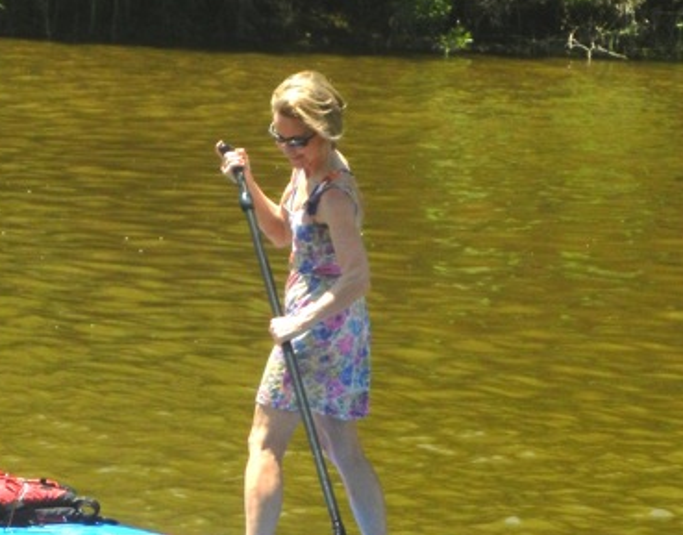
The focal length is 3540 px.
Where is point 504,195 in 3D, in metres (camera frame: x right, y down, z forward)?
(1.22, -0.54, 26.49)

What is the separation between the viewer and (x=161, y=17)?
51.0 meters

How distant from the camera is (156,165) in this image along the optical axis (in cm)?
2760

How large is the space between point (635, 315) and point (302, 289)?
27.7 feet

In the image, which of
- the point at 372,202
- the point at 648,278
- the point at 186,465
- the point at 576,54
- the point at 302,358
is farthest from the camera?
the point at 576,54

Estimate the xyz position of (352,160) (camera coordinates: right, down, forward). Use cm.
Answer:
(9, -88, 2913)

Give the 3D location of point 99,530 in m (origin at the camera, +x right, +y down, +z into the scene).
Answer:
(-0.81, 0.88, 11.85)

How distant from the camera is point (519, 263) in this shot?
21428mm

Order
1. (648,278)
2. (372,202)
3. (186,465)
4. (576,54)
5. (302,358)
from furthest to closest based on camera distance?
(576,54), (372,202), (648,278), (186,465), (302,358)

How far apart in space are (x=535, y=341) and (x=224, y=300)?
195cm

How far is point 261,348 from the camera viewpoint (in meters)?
17.1

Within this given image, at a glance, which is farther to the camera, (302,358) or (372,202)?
(372,202)

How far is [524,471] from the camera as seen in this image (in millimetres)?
13855

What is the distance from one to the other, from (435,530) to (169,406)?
107 inches

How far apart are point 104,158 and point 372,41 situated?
23.2 m

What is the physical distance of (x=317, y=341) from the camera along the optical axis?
421 inches

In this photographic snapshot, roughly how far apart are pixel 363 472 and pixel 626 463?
11.2 ft

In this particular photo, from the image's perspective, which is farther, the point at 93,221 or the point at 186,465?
the point at 93,221

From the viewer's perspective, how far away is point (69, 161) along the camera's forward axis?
1078 inches

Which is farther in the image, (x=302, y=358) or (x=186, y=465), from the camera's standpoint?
(x=186, y=465)

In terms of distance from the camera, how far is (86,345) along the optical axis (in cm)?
1673

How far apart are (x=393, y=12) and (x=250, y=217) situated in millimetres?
39782

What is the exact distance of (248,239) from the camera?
2226 centimetres
